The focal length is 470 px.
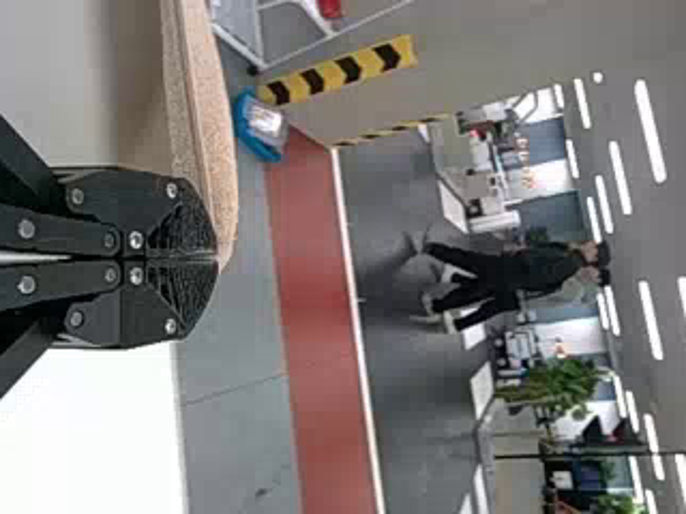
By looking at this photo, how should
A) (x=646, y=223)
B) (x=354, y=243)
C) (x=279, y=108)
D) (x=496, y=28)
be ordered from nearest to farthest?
(x=496, y=28), (x=279, y=108), (x=354, y=243), (x=646, y=223)

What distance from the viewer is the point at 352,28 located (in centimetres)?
205.9

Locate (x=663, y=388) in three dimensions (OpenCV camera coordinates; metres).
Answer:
(5.155, 2.127, 7.117)

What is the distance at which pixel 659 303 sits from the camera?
6519mm

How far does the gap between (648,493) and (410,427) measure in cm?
992.4

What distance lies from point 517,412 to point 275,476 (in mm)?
7462

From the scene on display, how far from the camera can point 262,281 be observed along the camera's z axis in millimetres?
2162

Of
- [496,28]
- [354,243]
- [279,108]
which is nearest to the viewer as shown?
[496,28]

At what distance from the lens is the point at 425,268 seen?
5.011m

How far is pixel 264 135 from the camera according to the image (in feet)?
6.996

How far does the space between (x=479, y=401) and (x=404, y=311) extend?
123.56 inches

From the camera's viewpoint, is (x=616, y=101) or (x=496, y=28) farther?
(x=616, y=101)

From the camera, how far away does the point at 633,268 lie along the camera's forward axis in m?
7.843

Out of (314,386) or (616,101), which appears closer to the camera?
(314,386)

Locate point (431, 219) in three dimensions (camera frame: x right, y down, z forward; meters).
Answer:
(1.117, -0.468, 5.770)

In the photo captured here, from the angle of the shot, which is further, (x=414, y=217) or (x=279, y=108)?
(x=414, y=217)

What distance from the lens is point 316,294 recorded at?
2.627 meters

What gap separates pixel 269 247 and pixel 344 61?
931 mm

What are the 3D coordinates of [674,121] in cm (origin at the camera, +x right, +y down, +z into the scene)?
(341.8, -140.6, 454.7)

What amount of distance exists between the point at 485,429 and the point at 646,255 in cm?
369.4

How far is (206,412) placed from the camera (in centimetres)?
167.9

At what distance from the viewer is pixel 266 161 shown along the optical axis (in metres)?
2.285

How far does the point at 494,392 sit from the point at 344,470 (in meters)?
6.008
